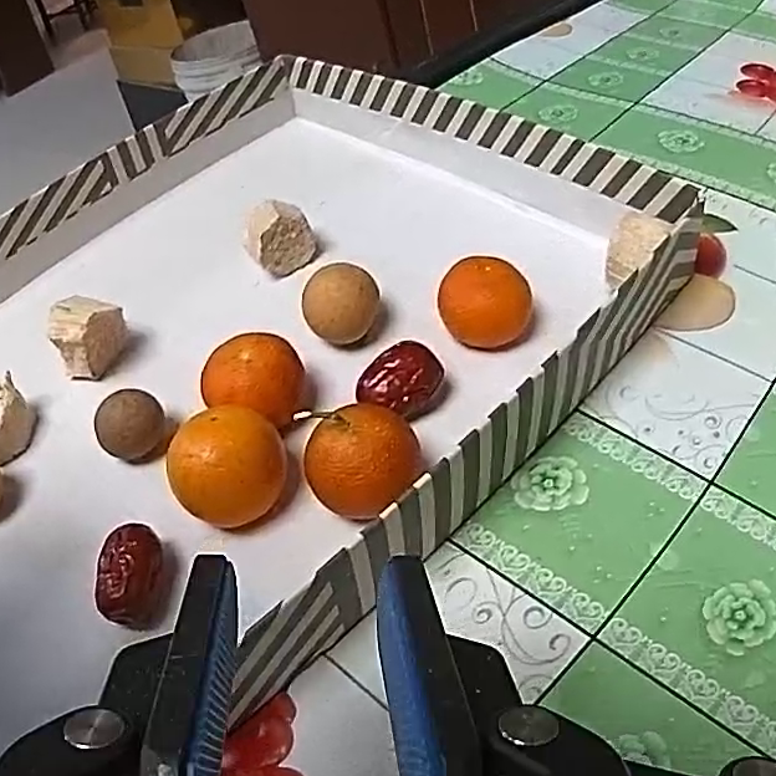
Operator: In the camera view, which way is the wrinkled red date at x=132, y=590 from the brown fruit at x=338, y=297: left or right?
Robot: left
Operator: Say right or left: which way should the large orange at x=228, y=460 move to be centred horizontally in this photo?
Robot: right
Operator: To be placed on the brown fruit at x=338, y=297, does the wrinkled red date have to go down or up in the frame?
Robot: up
Operator: In the picture, does the path from the wrinkled red date to the large orange at x=228, y=460 go down or up?
Robot: up
